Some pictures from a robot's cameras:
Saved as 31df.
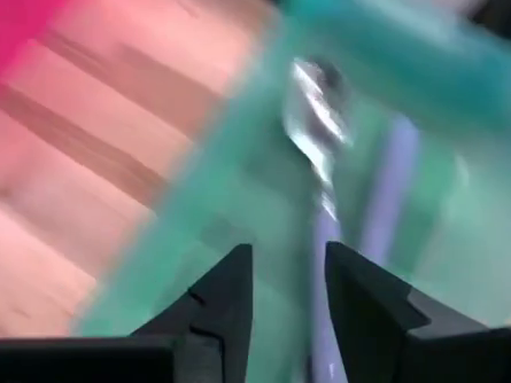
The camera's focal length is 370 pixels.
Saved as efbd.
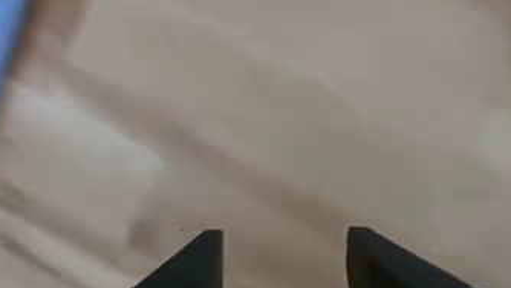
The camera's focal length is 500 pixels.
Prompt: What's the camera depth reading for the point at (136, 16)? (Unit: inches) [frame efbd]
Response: About 7.0 inches.

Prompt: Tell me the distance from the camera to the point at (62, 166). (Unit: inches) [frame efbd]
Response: Close to 7.1 inches.

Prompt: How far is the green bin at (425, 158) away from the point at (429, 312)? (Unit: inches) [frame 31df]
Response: Roughly 6.5 inches in a straight line.

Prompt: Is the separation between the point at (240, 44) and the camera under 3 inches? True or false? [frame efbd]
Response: False.

